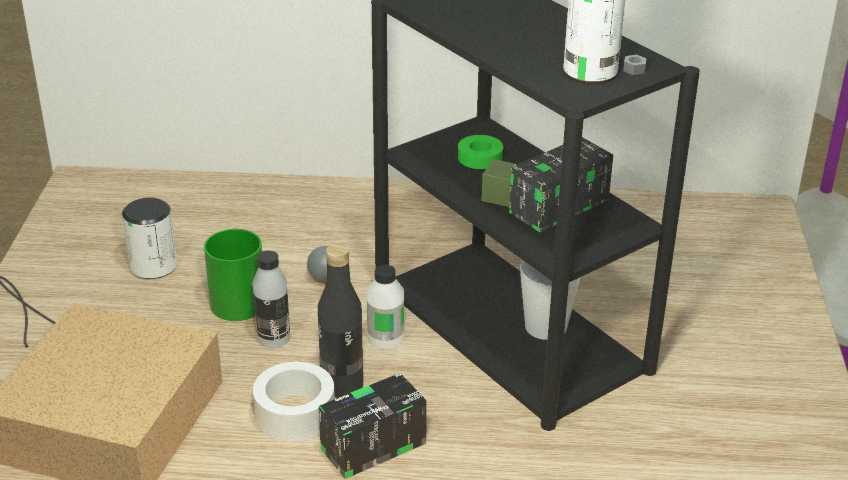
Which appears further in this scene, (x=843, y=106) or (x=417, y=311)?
(x=843, y=106)

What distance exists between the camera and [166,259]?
6.596 ft

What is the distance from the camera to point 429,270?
2028 millimetres

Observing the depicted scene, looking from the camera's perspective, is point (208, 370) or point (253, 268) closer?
point (208, 370)

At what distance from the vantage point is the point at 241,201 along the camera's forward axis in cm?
221.0

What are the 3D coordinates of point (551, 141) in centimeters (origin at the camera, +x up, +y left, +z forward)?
(16.9, -21.9, 221.2)

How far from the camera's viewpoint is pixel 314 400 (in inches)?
67.64

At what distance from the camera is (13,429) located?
1633 mm

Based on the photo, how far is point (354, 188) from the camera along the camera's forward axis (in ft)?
7.375

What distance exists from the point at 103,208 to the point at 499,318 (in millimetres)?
728

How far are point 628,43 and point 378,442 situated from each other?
604mm

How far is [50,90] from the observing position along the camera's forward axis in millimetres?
2219

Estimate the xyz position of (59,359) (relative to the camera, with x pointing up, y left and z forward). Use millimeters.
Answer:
(-160, 487, 1718)

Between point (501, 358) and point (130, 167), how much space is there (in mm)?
832

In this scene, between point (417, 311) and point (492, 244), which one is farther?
point (492, 244)

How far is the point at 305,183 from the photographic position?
7.415 ft

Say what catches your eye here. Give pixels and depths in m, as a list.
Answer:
- cube [497, 183]: 1.736 m

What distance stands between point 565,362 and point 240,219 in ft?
2.094
